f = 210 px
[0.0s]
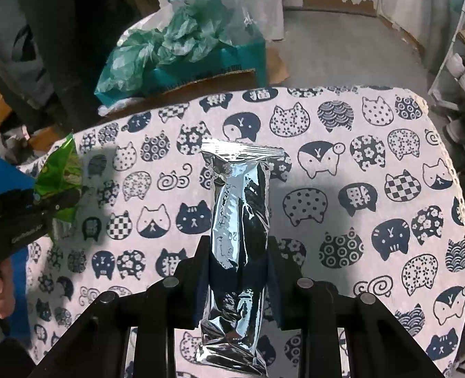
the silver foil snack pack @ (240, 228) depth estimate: 10cm
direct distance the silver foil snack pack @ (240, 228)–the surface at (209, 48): 30cm
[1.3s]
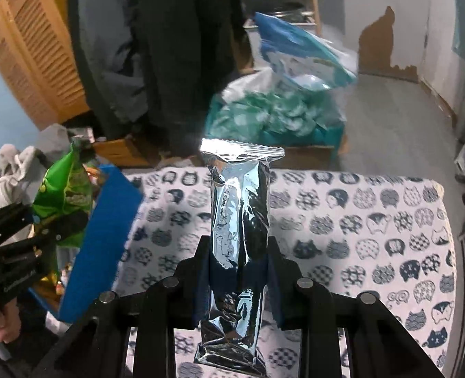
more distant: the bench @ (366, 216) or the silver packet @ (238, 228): the bench
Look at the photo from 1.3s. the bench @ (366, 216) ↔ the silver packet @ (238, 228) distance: 31cm
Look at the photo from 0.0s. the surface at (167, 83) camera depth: 35cm
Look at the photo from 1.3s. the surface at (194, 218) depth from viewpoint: 39cm
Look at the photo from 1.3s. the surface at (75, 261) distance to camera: 26cm
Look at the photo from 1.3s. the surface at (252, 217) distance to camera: 10cm
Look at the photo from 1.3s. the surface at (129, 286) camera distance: 32cm
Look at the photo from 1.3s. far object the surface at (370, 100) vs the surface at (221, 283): the surface at (370, 100)
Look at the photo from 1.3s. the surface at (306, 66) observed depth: 36cm
